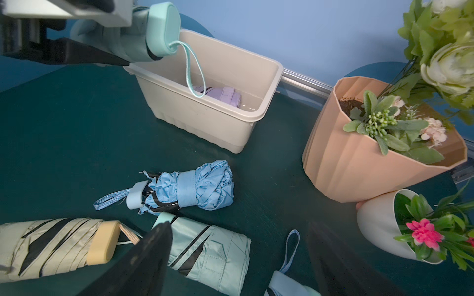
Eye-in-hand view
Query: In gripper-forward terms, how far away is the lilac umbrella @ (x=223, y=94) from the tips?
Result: Looks like 41.4 centimetres.
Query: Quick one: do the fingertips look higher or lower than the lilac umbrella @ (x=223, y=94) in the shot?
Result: In the shot, the fingertips appear lower than the lilac umbrella @ (x=223, y=94).
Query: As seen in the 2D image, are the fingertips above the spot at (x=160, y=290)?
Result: Yes.
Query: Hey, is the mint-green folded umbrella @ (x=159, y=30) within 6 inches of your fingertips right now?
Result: no
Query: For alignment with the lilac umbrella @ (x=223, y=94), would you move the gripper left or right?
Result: Left, that's it.
